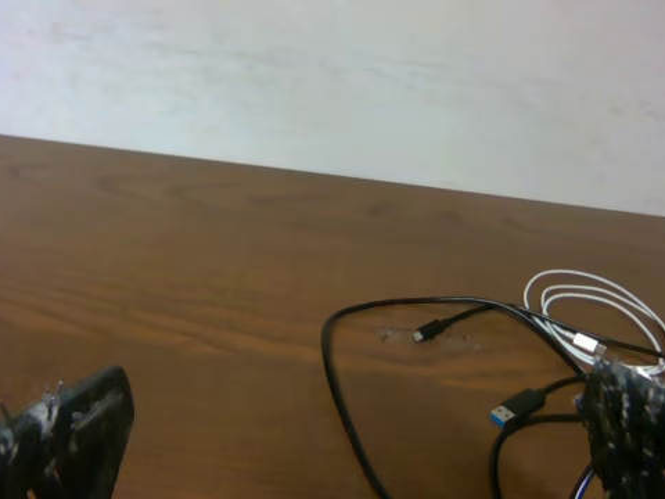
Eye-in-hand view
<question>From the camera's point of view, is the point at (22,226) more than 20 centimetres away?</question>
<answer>Yes</answer>
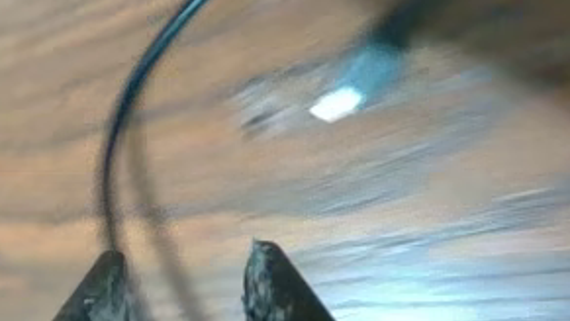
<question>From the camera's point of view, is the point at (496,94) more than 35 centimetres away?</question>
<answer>No</answer>
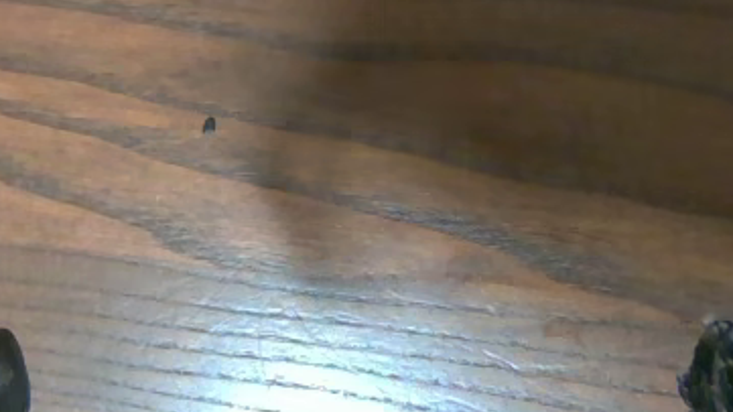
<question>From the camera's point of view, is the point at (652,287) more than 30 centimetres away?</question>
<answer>No</answer>
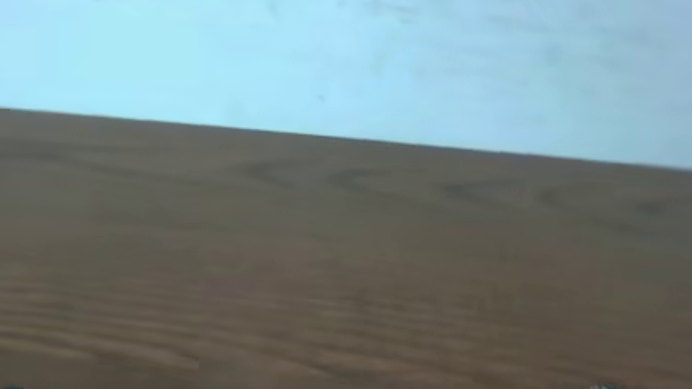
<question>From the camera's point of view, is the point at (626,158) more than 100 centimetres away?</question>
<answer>No</answer>
